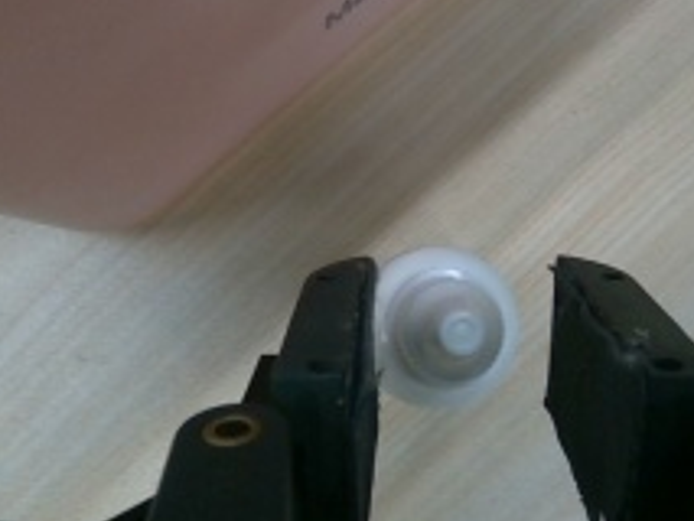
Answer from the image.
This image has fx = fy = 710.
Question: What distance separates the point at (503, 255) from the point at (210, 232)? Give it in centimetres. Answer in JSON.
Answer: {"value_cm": 7.6}

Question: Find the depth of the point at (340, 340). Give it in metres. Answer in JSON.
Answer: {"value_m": 0.075}

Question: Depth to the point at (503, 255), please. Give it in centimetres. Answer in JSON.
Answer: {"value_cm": 18.2}

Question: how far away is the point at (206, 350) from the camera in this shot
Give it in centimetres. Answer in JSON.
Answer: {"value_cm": 18.3}

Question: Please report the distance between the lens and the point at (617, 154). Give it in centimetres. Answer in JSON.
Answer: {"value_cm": 18.2}

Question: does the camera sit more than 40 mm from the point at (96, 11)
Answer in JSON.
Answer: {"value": true}

